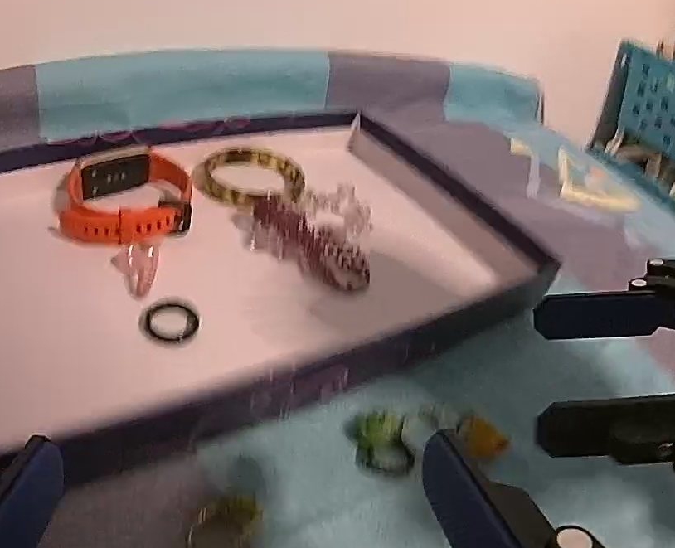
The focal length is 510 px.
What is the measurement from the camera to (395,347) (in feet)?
0.622

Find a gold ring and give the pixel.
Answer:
[225, 525]

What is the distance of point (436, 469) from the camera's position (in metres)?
0.109

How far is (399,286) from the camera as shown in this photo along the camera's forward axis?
0.838ft

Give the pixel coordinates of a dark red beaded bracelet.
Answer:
(317, 247)

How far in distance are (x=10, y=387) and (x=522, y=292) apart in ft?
0.748

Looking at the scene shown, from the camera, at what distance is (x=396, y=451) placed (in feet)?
0.586

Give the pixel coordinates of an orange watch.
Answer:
(126, 201)

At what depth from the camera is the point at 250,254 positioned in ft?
0.807

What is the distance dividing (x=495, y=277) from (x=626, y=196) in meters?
0.300

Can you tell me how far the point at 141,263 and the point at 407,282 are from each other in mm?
131

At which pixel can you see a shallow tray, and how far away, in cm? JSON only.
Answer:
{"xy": [6, 380], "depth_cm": 15.3}

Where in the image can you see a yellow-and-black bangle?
(254, 172)

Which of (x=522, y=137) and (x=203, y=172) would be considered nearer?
(x=203, y=172)

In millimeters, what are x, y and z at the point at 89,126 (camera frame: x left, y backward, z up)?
(179, -334, 113)

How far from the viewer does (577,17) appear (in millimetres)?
653

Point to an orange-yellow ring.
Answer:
(483, 434)

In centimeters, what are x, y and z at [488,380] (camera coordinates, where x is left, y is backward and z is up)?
(-6.9, -22.0, -4.7)

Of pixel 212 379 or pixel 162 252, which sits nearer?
pixel 212 379

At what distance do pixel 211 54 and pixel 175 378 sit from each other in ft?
0.979

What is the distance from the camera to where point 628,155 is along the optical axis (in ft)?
2.807

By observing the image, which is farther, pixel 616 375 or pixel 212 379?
pixel 616 375

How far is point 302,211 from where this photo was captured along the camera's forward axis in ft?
0.857
